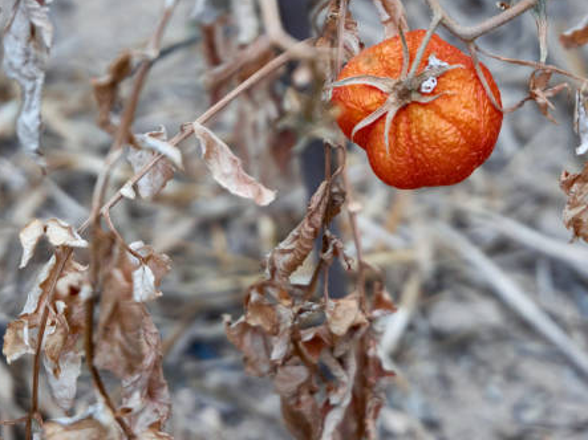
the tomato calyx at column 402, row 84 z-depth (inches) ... 15.0
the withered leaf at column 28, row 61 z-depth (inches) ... 17.9
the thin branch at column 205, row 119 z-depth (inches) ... 15.8
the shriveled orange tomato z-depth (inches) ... 15.2
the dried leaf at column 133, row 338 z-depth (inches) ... 15.8
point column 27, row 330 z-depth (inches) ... 16.2
